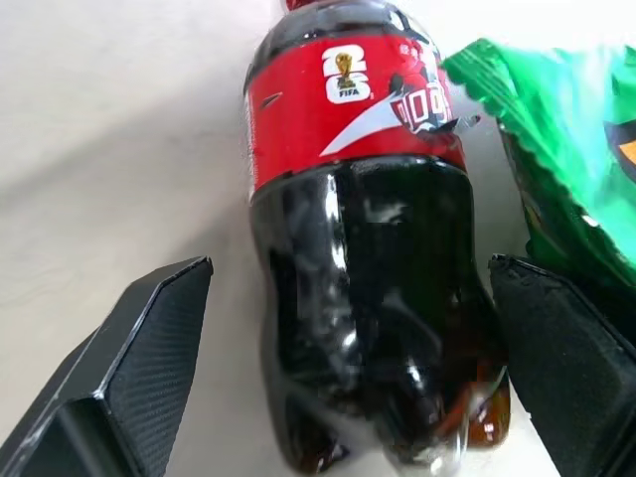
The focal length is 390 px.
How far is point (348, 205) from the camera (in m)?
0.080
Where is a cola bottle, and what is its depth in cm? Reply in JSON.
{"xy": [368, 278], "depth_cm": 7.7}
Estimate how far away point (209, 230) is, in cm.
11.4
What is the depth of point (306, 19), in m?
0.099
